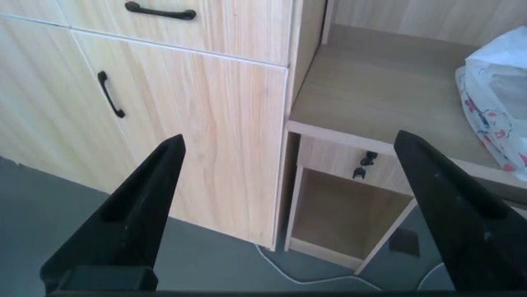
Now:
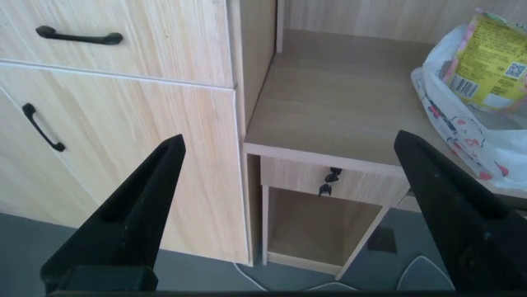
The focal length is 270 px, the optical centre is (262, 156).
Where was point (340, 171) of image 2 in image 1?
[376, 155]
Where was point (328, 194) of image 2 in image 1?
[362, 178]
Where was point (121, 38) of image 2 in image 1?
[194, 14]
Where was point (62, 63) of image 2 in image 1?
[139, 36]
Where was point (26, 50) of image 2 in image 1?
[112, 23]
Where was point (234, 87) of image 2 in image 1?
[287, 66]
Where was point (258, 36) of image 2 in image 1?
[311, 24]
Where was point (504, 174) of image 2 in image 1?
out of view
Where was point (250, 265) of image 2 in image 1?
[272, 249]
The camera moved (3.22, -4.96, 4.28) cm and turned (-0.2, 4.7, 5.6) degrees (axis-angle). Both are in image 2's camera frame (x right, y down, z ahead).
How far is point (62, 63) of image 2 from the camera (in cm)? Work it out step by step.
Match in image 1: (139, 36)
Lens distortion: small
With the camera's turn undone = (139, 36) rotated by (0.2, -4.7, -5.6) degrees = (99, 44)
Disparity in x = 99 - 62 = 37 px
Pixels from centre = 99 - 262 = -163 px
Depth = (focal length · move right - pixels from centre · move ahead) / disparity = (270 · 3.22 - (-163) · 4.28) / 37 = (869.4 - (-697.64)) / 37 = 1567.04 / 37 = 42.4 cm
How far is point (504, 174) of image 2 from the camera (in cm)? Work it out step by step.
Match in image 1: out of view, so can't triangulate
Depth by eye ≈ 39.4 cm
